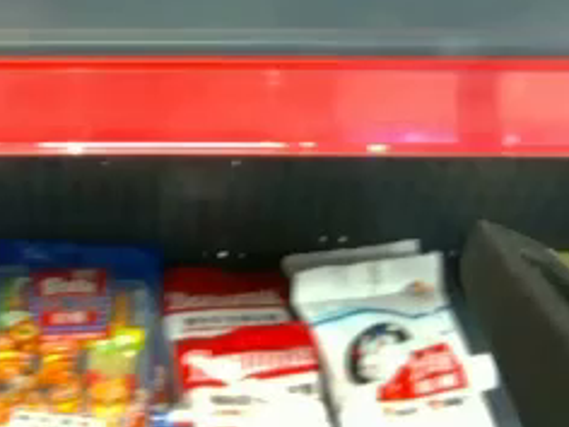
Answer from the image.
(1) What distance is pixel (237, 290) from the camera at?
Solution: About 772mm.
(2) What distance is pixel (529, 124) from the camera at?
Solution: About 363mm.
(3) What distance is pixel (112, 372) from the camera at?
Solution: About 657mm.
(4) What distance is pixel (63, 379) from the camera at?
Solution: About 643mm.
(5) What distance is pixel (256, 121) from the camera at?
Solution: About 336mm.
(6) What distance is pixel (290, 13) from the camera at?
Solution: About 361mm.
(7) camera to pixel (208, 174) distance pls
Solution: About 752mm.
